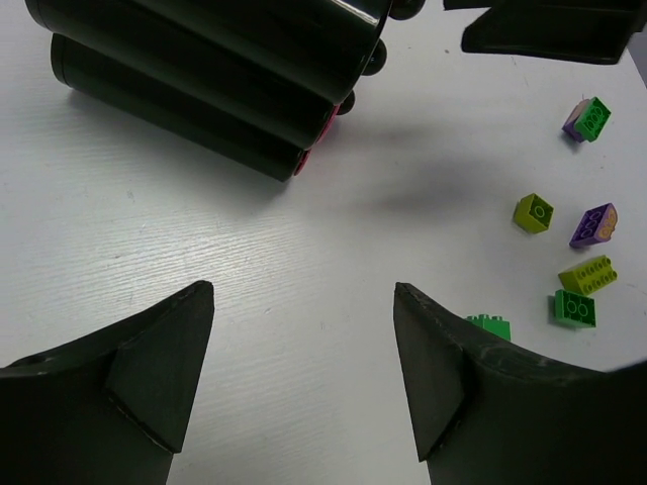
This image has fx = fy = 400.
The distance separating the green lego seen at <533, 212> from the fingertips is 38 centimeters.
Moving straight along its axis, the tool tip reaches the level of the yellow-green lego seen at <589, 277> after 17 centimeters.
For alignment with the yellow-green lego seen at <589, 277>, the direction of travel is right.
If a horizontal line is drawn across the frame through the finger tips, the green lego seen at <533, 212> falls above it.
